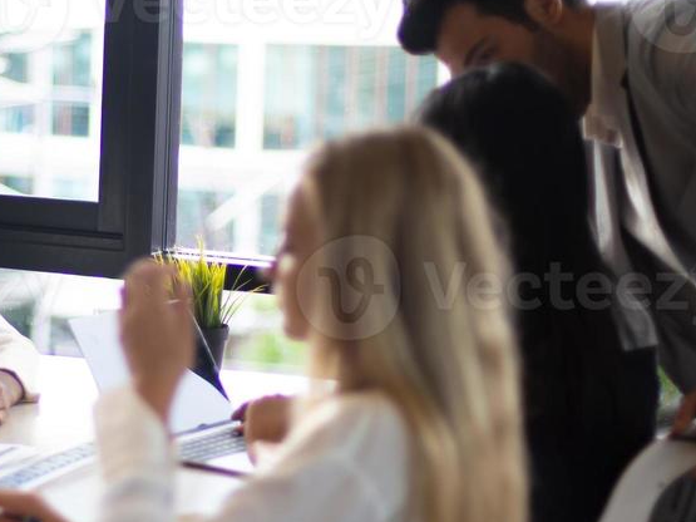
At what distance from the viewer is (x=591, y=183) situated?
2.67 metres

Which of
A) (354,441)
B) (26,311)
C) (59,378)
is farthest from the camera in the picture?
(26,311)

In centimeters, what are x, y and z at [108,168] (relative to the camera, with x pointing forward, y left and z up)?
(354, 48, 19)

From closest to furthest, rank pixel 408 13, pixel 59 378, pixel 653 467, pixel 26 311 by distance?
1. pixel 653 467
2. pixel 408 13
3. pixel 59 378
4. pixel 26 311

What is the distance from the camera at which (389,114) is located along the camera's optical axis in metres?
3.53

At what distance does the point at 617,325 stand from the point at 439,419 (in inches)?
24.3

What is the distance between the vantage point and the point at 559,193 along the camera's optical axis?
2093mm

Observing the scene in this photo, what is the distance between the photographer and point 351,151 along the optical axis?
65.5 inches

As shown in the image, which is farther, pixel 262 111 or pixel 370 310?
pixel 262 111

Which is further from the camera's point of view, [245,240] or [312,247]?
[245,240]

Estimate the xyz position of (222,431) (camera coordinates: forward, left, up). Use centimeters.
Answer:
(264, 19, -25)

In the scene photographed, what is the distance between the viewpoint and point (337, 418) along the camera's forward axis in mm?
1607

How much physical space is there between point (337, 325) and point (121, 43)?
1964mm

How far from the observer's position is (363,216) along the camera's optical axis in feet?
5.34

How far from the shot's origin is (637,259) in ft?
8.80

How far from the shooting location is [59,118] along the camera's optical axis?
141 inches

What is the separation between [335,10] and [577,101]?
954mm

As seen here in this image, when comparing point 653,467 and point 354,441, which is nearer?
point 354,441

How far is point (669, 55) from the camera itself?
253cm

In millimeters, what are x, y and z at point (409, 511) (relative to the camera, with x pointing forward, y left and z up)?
(1607, -55, -226)

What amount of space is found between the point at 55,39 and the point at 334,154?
2017 millimetres

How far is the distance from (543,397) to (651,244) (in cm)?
60

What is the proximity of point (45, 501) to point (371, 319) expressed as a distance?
60 cm
